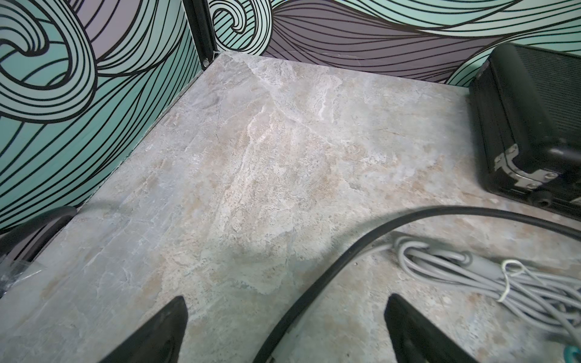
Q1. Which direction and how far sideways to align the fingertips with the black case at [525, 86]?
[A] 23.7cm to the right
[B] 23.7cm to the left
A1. [A] 23.7cm to the right

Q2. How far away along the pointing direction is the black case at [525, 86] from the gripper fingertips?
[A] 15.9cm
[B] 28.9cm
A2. [A] 15.9cm

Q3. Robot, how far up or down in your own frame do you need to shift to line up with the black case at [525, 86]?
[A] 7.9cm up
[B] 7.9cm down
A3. [A] 7.9cm up

